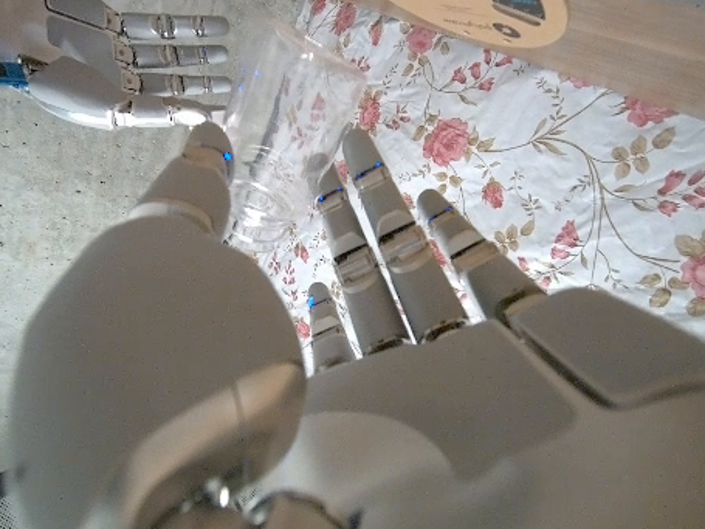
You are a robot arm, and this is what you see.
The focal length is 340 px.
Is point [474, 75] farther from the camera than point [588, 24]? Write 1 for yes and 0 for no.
1
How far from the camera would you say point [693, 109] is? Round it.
17 inches
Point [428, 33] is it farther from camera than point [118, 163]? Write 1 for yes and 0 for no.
0
